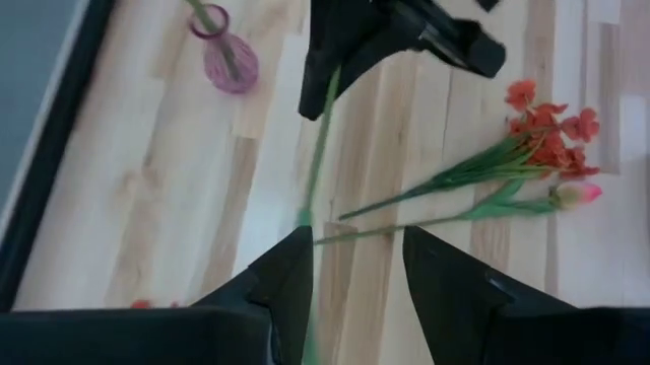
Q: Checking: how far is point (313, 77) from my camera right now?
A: 194 mm
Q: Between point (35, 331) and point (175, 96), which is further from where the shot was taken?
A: point (175, 96)
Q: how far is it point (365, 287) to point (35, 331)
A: 356 mm
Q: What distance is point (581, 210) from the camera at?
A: 393 mm
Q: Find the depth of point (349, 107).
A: 409 mm
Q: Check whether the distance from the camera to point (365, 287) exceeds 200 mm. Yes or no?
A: yes
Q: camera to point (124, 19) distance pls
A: 423 mm
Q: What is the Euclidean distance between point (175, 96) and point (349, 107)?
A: 217 mm
